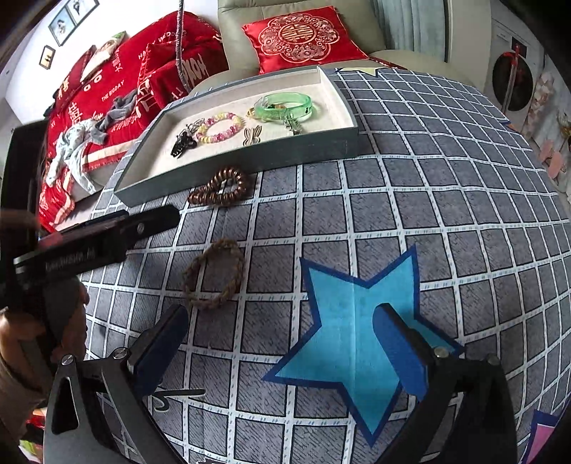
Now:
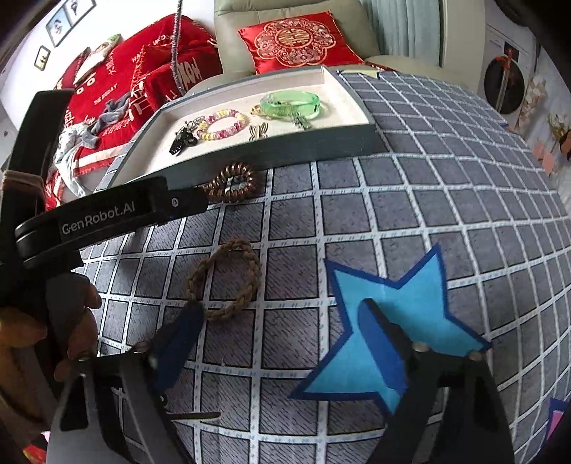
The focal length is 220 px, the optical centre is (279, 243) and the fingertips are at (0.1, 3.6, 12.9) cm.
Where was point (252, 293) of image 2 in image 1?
[235, 286]
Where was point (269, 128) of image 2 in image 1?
[262, 131]
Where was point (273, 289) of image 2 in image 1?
[254, 283]
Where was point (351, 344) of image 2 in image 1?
[319, 336]
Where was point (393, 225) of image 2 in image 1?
[370, 226]
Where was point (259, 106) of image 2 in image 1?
[254, 109]
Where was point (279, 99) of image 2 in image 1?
[274, 101]
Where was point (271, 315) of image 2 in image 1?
[251, 306]
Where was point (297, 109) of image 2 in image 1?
[290, 112]
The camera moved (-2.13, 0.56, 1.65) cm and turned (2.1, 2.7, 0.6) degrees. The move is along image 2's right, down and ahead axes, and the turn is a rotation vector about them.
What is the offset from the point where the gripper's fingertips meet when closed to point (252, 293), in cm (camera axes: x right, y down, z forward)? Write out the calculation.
Match in image 1: (235, 286)
Lens distortion: small
Without the rotation = (235, 286) rotated by (-2.1, -2.7, -0.6) degrees = (224, 295)
Parallax in x = 224 - 252 = -28 px
Pixels from centre = 224 - 279 = -55 px
Depth = (focal length * move right - pixels from centre * move ahead) / parallax = (220 * (-2.13) - (-55) * 1.65) / (-28) = (-468.6 - (-90.75)) / (-28) = -377.85 / (-28) = 13.5 cm
Right of the camera = (x - centre x) * depth / focal length = (252 - 279) * 13.5 / 220 = -1.7 cm
Down from the camera = (y - centre y) * depth / focal length = (293 - 243) * 13.5 / 220 = 3.1 cm
From the fingertips = (right, down, depth) - fingertips = (-1.7, 3.1, 13.5) - (0.1, 3.6, 12.9) = (-1.8, -0.5, 0.6) cm
Between the fingers? maybe
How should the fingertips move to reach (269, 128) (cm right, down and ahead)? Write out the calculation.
Match in image 1: (262, 131)
Lens distortion: noticeable, but triangulation still works here
Without the rotation = (262, 131) rotated by (-2.1, -2.7, -0.6) degrees = (251, 141)
Parallax in x = 251 - 269 = -18 px
Pixels from centre = 251 - 279 = -28 px
Depth = (focal length * move right - pixels from centre * move ahead) / parallax = (220 * (-2.13) - (-28) * 1.65) / (-18) = (-468.6 - (-46.2)) / (-18) = -422.4 / (-18) = 23.5 cm
Right of the camera: about -1.2 cm
Down from the camera: about -13.6 cm
From the fingertips = (right, down, depth) - fingertips = (-1.2, -13.6, 23.5) - (0.1, 3.6, 12.9) = (-1.3, -17.2, 10.6) cm
Between the fingers? no
